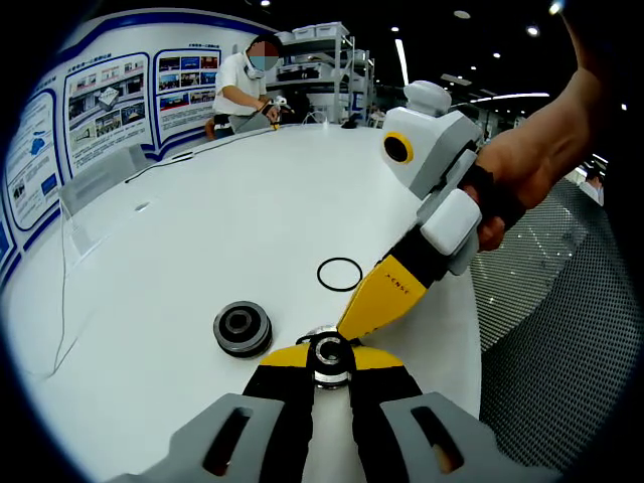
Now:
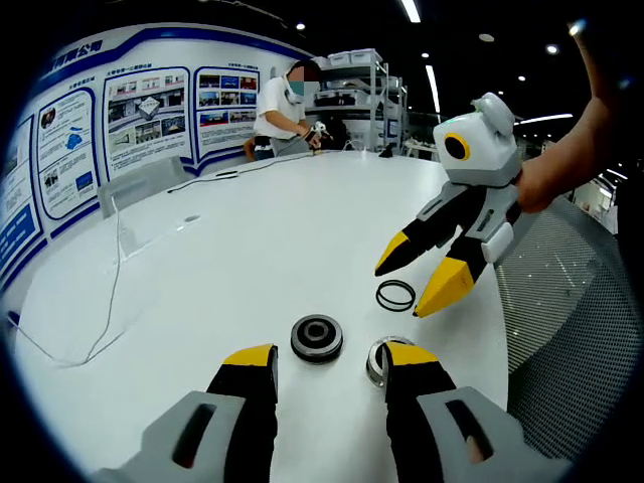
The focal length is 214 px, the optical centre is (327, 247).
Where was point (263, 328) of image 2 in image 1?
[193, 319]
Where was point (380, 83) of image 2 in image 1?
[346, 56]
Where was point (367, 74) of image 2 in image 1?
[332, 48]
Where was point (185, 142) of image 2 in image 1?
[145, 128]
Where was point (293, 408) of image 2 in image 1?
hidden
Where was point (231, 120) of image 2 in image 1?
[192, 101]
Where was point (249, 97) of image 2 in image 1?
[209, 76]
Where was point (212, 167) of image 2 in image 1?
[173, 151]
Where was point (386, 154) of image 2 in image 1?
[349, 125]
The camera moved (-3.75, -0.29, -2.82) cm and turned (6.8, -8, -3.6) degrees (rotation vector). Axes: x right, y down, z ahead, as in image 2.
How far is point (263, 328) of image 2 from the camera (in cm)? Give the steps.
In image 1: (193, 319)
Lens distortion: too large to triangulate
Depth by eye ≈ 18.7 cm
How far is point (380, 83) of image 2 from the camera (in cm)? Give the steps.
In image 1: (346, 56)
Lens distortion: too large to triangulate
Depth by eye ≈ 243.6 cm
